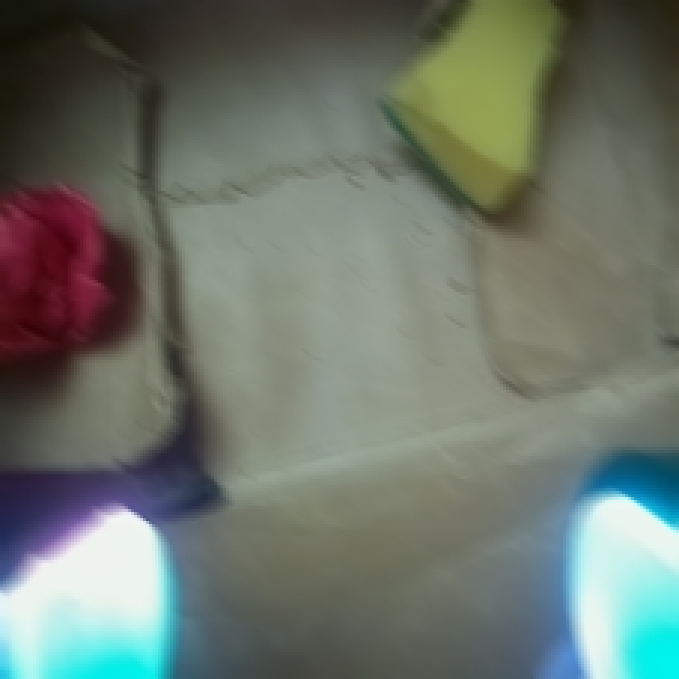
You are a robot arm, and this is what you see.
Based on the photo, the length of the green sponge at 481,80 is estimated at 6.1 cm.
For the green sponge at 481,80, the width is 3.8 cm.
